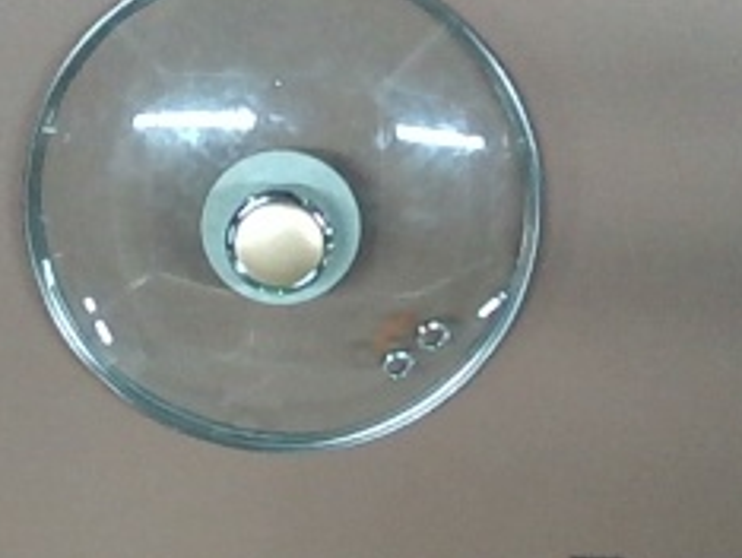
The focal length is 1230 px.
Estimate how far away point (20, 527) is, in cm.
61.7
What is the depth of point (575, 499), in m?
0.61
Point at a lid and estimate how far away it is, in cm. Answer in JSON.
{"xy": [283, 175], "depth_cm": 53.4}
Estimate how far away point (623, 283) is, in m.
0.58
